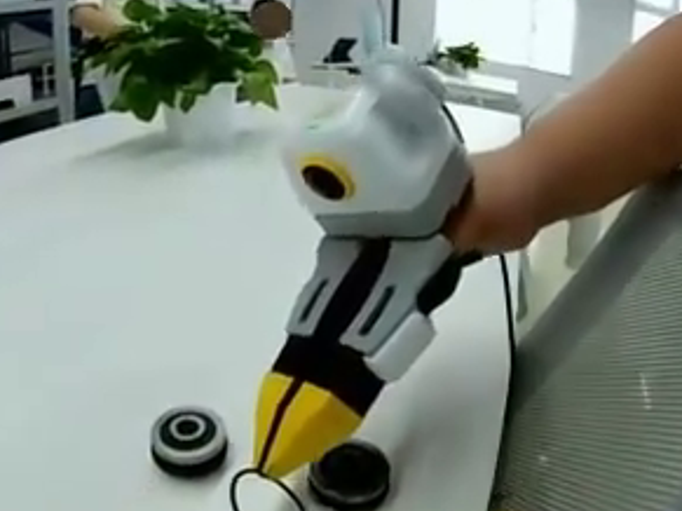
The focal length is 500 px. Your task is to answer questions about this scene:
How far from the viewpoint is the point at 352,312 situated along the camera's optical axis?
24.6 centimetres

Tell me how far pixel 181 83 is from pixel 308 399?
767mm

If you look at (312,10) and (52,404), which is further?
(312,10)

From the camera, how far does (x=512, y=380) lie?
14.93 inches

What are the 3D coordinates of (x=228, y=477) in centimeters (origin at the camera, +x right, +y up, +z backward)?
(-5.9, -11.8, -24.2)

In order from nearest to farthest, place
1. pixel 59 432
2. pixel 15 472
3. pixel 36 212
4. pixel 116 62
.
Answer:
pixel 15 472 → pixel 59 432 → pixel 36 212 → pixel 116 62

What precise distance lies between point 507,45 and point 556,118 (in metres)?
5.13

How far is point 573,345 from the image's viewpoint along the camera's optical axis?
13.28 inches

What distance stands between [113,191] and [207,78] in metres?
0.28

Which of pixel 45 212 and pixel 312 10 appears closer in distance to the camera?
pixel 45 212

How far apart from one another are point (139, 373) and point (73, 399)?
0.05 m

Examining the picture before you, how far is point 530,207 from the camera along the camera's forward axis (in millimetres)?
261

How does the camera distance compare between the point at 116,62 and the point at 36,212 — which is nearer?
the point at 36,212

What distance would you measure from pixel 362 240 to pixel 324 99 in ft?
4.71

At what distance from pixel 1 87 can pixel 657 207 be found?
2663 mm

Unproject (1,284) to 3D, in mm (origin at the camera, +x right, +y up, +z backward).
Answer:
(-329, -22, -403)

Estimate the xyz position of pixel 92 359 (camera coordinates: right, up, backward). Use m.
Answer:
(-0.178, -0.073, -0.320)

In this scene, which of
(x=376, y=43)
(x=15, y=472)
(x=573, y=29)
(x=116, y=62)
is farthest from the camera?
(x=573, y=29)

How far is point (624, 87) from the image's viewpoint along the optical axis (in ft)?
0.86

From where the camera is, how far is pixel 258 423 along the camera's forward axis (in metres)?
0.22

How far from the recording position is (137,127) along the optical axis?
110.9 cm

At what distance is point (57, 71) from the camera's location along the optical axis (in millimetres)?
2066

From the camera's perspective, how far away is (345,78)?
6.537 feet
